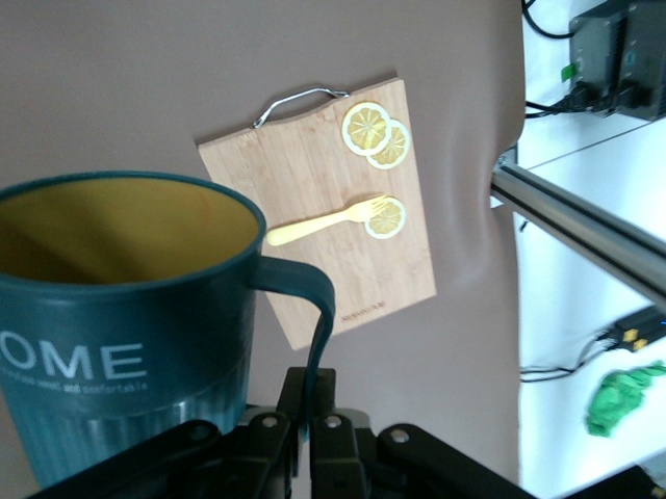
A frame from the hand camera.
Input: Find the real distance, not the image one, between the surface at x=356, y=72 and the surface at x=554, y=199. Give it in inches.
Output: 10.5 in.
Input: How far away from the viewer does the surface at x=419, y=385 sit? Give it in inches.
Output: 30.0 in.
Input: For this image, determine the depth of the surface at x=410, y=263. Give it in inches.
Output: 23.0 in.
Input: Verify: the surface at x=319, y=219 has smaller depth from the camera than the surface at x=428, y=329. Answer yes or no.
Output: Yes.
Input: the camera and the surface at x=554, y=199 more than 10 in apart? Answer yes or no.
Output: Yes.
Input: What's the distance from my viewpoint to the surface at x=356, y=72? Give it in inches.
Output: 17.5 in.
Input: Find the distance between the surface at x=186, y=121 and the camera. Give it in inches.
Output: 16.7 in.
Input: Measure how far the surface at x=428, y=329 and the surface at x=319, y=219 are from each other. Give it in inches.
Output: 12.2 in.
